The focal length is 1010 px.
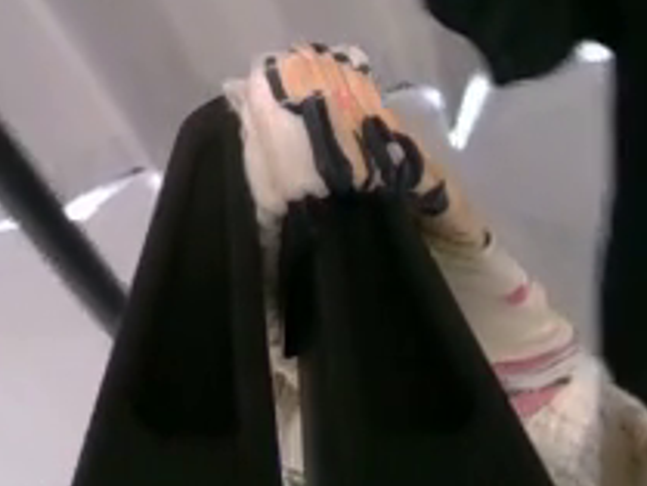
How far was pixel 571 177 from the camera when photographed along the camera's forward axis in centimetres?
142.9

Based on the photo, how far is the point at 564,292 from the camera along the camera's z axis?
134.3cm

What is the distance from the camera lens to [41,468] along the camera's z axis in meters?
1.365

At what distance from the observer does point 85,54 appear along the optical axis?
1242mm

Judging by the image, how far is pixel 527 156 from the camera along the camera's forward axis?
4.789ft

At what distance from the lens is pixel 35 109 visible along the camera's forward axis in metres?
1.359

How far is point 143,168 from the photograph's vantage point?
57.72 inches
